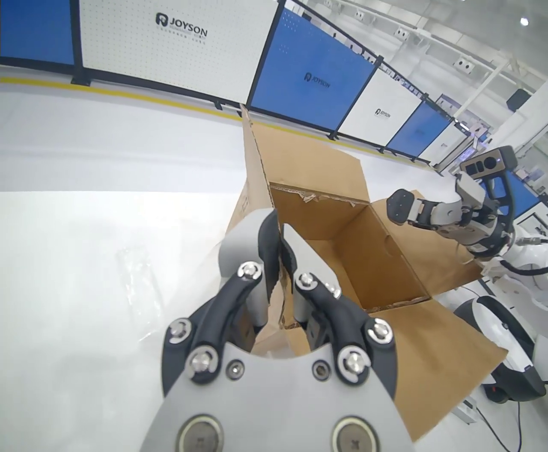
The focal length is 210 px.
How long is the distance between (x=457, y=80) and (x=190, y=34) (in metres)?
7.313

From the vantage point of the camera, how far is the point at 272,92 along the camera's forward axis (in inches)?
86.83

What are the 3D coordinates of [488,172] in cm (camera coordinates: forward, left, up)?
(27.7, -30.6, 7.7)

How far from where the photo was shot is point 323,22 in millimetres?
1836

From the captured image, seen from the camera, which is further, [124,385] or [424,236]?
[424,236]

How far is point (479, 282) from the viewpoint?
2.189 meters

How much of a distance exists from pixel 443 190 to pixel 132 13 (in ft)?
17.163

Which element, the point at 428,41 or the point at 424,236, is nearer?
the point at 424,236

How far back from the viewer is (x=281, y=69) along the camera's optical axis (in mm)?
2051

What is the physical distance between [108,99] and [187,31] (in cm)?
83.2

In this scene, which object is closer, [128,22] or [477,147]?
[128,22]

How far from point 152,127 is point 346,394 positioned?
1944mm

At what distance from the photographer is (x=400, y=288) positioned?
37.5 cm

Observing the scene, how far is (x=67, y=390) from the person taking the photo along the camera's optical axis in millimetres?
210

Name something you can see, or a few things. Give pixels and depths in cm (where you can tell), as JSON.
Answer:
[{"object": "clear plastic bag", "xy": [136, 274]}, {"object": "box", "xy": [342, 239], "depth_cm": 49.2}]

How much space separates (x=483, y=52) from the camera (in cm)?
474.0

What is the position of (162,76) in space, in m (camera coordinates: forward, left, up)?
(1.722, 1.032, 1.312)

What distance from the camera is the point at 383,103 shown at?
281.6 cm
